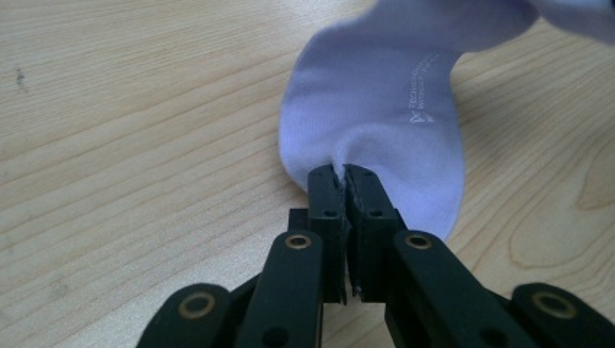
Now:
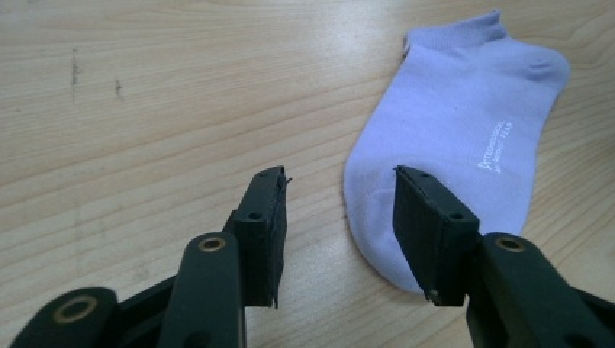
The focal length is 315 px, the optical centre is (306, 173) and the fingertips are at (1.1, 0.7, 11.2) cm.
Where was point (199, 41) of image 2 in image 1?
[116, 15]
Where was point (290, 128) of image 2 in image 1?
[225, 106]
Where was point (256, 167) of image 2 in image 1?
[187, 154]
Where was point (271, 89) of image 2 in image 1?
[203, 64]
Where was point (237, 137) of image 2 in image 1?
[165, 122]
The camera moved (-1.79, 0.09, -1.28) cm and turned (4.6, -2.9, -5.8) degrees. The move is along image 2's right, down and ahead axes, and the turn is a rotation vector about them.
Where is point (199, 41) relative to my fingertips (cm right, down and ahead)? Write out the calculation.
Same point in image 1: (116, 15)
Lens distortion: small
With the camera's turn undone = (116, 15) rotated by (-4.6, 2.9, 5.8) degrees = (158, 33)
Shift in x = 158 − 199 = -41 px
Pixels from centre = 158 − 306 = -148 px
Depth = (focal length × move right − pixels from centre × move ahead) ÷ shift = (315 × (-1.79) − (-148) × (-1.28)) ÷ (-41) = (-563.85 − 189.44) ÷ (-41) = -753.29 ÷ (-41) = 18.4 cm
Right of the camera = (x − centre x) × depth ÷ focal length = (199 − 306) × 18.4 ÷ 315 = -6.3 cm
Down from the camera = (y − centre y) × depth ÷ focal length = (41 − 173) × 18.4 ÷ 315 = -7.7 cm
From the fingertips = (right, down, depth) − fingertips = (-6.3, -7.7, 18.4) − (1.1, 0.7, 11.2) = (-7.4, -8.4, 7.2) cm
Would closing now pinch that exact spot? no
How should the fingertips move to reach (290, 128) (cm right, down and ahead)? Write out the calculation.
Same point in image 1: (225, 106)
Lens distortion: small
With the camera's turn undone = (225, 106) rotated by (-4.6, 2.9, 5.8) degrees = (249, 126)
Shift in x = 249 − 290 = -41 px
Pixels from centre = 249 − 306 = -57 px
Depth = (focal length × move right − pixels from centre × move ahead) ÷ shift = (315 × (-1.79) − (-57) × (-1.28)) ÷ (-41) = (-563.85 − 72.96) ÷ (-41) = -636.81 ÷ (-41) = 15.5 cm
Right of the camera = (x − centre x) × depth ÷ focal length = (290 − 306) × 15.5 ÷ 315 = -0.8 cm
Down from the camera = (y − centre y) × depth ÷ focal length = (128 − 173) × 15.5 ÷ 315 = -2.2 cm
From the fingertips = (right, down, depth) − fingertips = (-0.8, -2.2, 15.5) − (1.1, 0.7, 11.2) = (-1.9, -2.9, 4.3) cm
Would closing now pinch that exact spot? no
